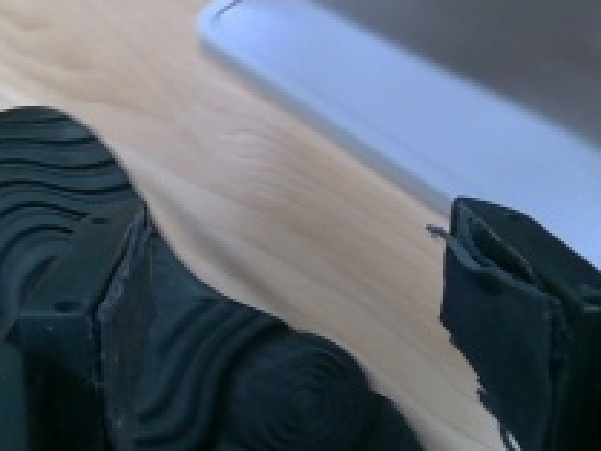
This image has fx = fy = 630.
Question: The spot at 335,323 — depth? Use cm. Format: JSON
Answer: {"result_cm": 24.3}

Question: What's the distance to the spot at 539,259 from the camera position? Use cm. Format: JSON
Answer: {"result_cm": 8.2}

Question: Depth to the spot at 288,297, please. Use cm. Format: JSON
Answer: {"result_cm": 24.9}

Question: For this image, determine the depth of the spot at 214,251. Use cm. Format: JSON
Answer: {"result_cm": 26.2}

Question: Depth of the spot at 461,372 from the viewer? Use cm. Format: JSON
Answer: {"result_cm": 23.1}

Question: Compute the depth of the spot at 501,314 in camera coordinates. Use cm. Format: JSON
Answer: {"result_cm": 8.5}

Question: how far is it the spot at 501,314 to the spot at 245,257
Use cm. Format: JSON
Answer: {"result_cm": 18.2}

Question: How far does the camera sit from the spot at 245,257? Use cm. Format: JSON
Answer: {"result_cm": 26.1}

